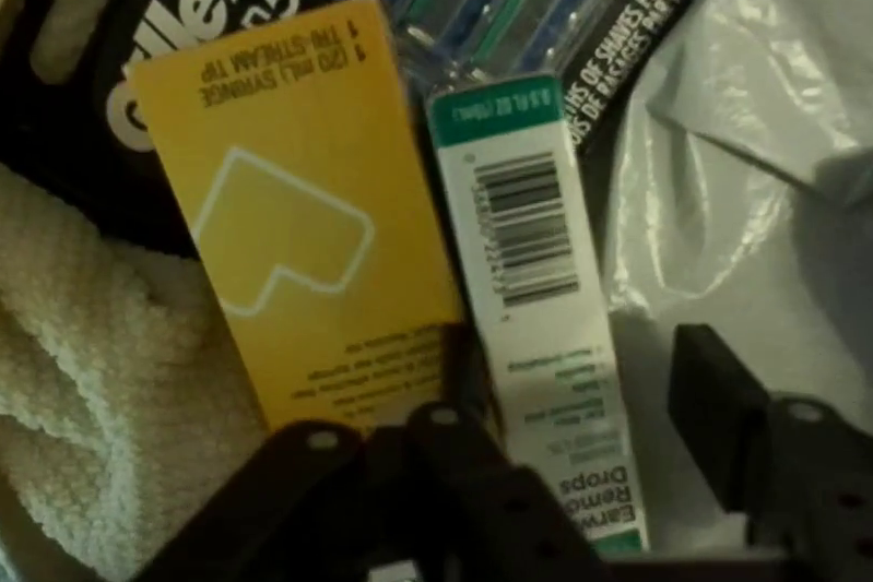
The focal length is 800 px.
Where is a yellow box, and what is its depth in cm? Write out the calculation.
Location: (274, 106)
Endpoints: (202, 260), (428, 192)
Apparent span = sqrt((428 - 202)**2 + (260 - 192)**2) = 236 px
Physical span ~ 4.6 cm
Distance = focal length * physical span / apparent span = 800 * 4.6 / 236 = 15.6 cm
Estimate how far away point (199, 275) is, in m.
0.193
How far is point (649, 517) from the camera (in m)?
0.184
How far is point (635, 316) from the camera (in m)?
0.186
